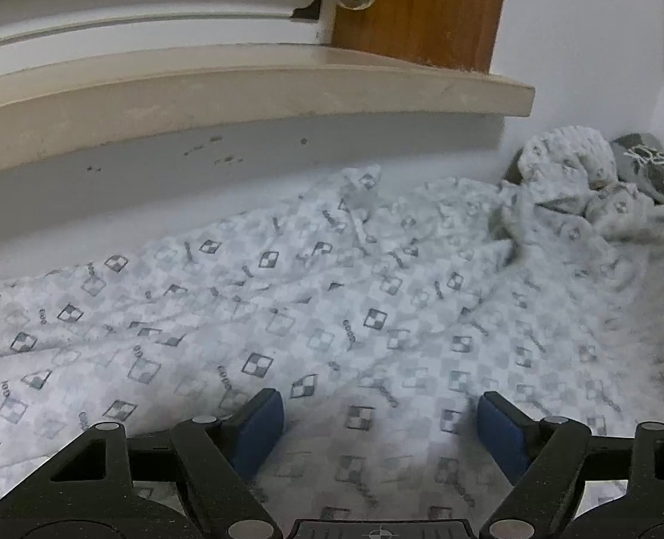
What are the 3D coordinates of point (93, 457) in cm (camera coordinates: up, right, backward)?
(-4.1, -5.5, -8.3)

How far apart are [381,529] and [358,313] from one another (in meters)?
0.143

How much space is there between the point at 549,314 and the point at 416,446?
120 mm

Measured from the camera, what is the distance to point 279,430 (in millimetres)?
137

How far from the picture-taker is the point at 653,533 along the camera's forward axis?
4.5 centimetres

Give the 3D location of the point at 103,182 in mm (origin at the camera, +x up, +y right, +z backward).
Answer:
(46, -121, -209)

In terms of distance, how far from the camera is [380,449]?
14.1cm

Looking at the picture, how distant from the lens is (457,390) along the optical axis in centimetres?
16.3

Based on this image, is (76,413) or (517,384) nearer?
(76,413)

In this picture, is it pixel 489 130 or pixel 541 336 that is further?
pixel 489 130

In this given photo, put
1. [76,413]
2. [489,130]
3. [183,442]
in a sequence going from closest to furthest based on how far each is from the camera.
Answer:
[183,442] → [76,413] → [489,130]

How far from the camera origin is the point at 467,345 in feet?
0.612

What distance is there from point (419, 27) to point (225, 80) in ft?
0.574

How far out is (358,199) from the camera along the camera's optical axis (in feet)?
0.955

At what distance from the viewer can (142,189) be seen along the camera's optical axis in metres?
0.226

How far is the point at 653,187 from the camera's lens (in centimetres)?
48.0

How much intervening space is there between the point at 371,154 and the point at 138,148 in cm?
16.6

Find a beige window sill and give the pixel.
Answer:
(193, 95)
